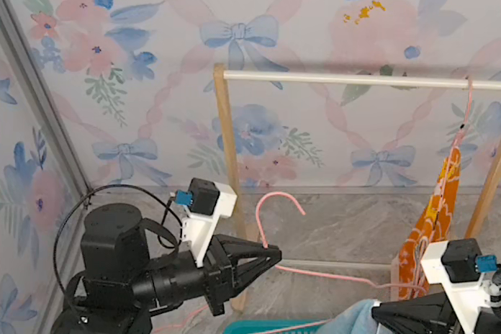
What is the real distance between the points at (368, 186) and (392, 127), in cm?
17.3
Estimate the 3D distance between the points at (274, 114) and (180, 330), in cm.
47.4
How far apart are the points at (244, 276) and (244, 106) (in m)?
0.554
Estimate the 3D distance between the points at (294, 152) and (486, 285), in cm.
77.2
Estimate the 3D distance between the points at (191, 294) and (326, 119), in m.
0.628
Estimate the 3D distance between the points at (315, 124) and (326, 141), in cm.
4.9
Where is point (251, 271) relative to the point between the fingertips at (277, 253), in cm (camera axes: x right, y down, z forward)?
-3.1, 2.3, -1.3
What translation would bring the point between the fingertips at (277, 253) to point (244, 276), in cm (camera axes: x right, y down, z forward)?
-3.9, 2.9, -1.5
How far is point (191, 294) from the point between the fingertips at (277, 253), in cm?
11.8
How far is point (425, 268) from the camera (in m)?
0.493
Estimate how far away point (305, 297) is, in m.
1.056
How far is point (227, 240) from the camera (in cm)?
63.9
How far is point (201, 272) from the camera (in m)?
0.609
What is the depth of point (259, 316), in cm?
103.3
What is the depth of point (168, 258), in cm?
61.1
